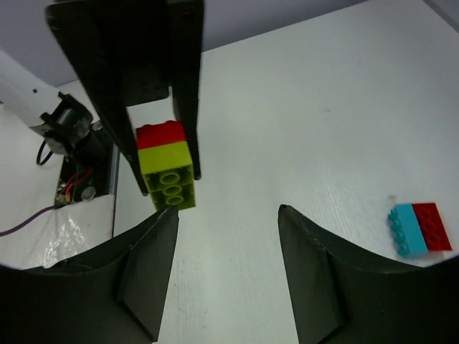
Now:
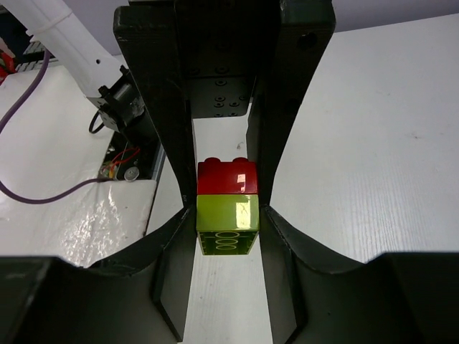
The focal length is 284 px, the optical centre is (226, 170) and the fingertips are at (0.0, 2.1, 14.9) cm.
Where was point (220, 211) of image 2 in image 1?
[158, 157]
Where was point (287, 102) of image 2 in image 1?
[189, 66]
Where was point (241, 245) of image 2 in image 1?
[186, 194]
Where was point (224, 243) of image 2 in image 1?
[171, 193]
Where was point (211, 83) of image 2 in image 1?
[134, 70]
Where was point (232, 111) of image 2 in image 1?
[157, 94]
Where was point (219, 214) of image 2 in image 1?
[158, 160]
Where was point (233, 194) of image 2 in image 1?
[167, 144]
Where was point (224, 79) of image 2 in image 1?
[143, 64]
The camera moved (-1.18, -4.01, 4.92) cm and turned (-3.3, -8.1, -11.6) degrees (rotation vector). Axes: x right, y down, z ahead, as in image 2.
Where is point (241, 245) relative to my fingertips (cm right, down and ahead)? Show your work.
Same point in image 1: (186, 194)
Lens distortion: small
Corrected for the turn = (186, 194) rotated by (3.3, 8.1, 11.6) degrees = (224, 173)
Disparity in y = 173 - 245 = -72 px
Pixels from centre = 173 - 170 = 3 px
Depth = (focal length · move down - pixels from centre · move ahead) / disparity = (284 · (-4.01) - 3 · 4.92) / (-72) = (-1138.84 - 14.76) / (-72) = -1153.6 / (-72) = 16.0 cm
Right of the camera = (x - centre x) · depth / focal length = (241 - 226) · 16.0 / 284 = 0.8 cm
Down from the camera = (y - centre y) · depth / focal length = (245 - 170) · 16.0 / 284 = 4.2 cm
Offset = (right, down, depth) - fingertips = (0.8, 4.2, 16.0) - (0.0, 2.1, 14.9) = (0.8, 2.1, 1.1) cm
Between the fingers? no
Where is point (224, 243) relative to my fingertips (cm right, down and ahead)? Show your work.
Same point in image 1: (171, 193)
Lens distortion: small
Corrected for the turn = (171, 193) rotated by (3.3, 8.1, 11.6) degrees = (210, 169)
Disparity in y = 169 - 243 = -74 px
Pixels from centre = 169 - 170 = -1 px
Depth = (focal length · move down - pixels from centre · move ahead) / disparity = (284 · (-4.01) - (-1) · 4.92) / (-74) = (-1138.84 - (-4.92)) / (-74) = -1133.92 / (-74) = 15.3 cm
Right of the camera = (x - centre x) · depth / focal length = (224 - 226) · 15.3 / 284 = -0.1 cm
Down from the camera = (y - centre y) · depth / focal length = (243 - 170) · 15.3 / 284 = 3.9 cm
Offset = (right, down, depth) - fingertips = (-0.1, 3.9, 15.3) - (0.0, 2.1, 14.9) = (-0.1, 1.8, 0.4) cm
Between the fingers? maybe
